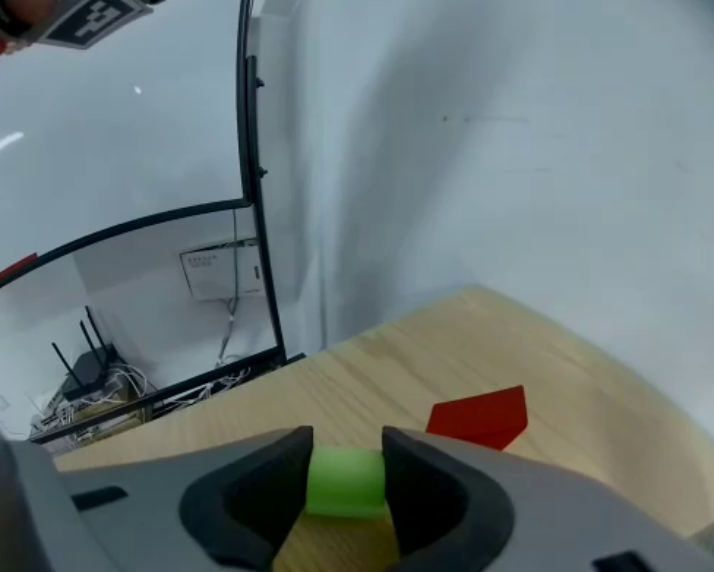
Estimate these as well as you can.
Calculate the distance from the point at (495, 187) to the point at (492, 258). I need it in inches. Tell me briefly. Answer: That's roughly 4.0 inches.
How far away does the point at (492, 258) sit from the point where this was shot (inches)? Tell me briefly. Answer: 12.0 inches, roughly.
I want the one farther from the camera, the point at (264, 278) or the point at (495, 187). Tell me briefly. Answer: The more distant is the point at (264, 278).
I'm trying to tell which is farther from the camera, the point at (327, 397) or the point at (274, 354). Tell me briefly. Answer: The point at (274, 354) is the farther one.
